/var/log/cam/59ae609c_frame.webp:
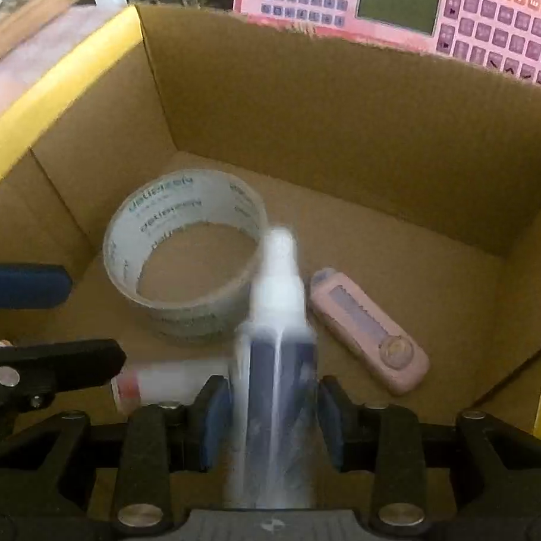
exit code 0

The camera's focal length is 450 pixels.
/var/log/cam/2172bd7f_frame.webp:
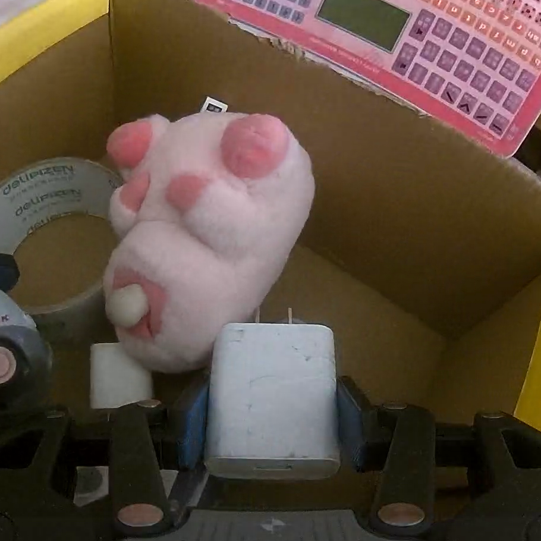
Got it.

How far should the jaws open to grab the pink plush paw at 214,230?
0.066 m
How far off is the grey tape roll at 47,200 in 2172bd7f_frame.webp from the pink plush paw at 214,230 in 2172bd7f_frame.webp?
0.125 m
